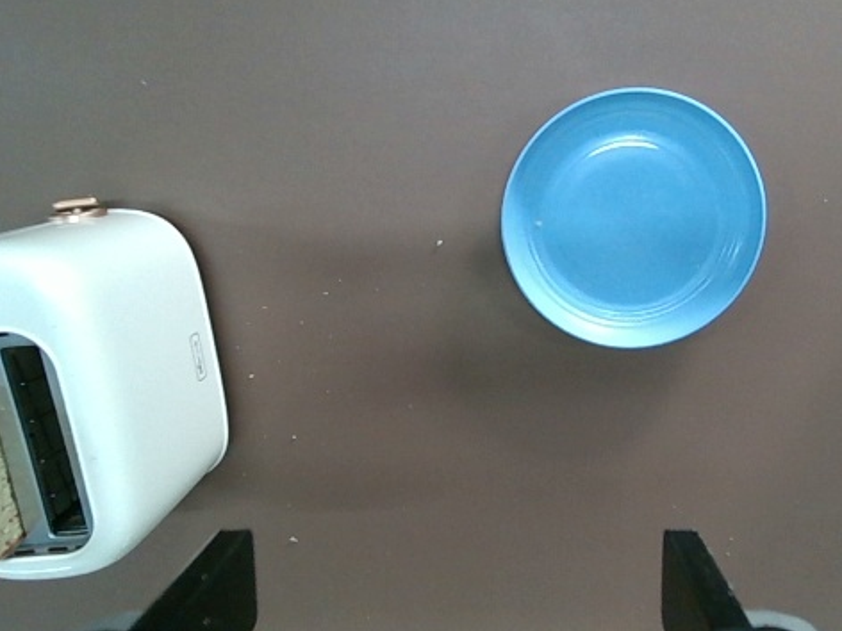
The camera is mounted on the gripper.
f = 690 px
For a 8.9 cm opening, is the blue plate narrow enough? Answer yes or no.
no
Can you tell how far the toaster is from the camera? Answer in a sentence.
The toaster is at a depth of 41.1 cm.
